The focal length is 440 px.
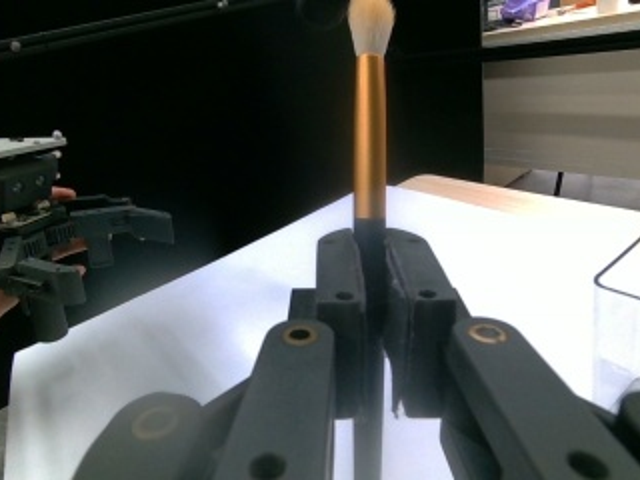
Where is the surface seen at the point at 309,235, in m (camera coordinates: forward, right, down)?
(0.548, -0.013, -0.006)

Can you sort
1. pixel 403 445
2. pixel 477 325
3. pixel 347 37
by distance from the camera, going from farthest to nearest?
pixel 347 37, pixel 403 445, pixel 477 325

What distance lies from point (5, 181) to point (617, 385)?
0.380 meters

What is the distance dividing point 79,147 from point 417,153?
3.525ft

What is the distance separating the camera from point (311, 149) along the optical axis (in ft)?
5.119

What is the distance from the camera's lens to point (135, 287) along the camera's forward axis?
1.291m

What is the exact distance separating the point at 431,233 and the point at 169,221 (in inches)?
10.74

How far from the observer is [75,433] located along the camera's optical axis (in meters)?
0.335

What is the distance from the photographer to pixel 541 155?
1.585m

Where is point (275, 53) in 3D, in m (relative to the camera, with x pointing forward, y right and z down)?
(1.416, -0.145, -0.610)

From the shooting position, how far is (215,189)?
4.530 ft

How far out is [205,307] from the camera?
45.4 cm

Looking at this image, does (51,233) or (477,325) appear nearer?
(477,325)

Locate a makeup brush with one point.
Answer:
(369,121)

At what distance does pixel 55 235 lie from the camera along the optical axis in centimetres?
32.6

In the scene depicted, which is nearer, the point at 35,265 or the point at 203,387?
the point at 35,265

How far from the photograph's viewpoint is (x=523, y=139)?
1615mm

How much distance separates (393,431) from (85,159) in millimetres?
1152
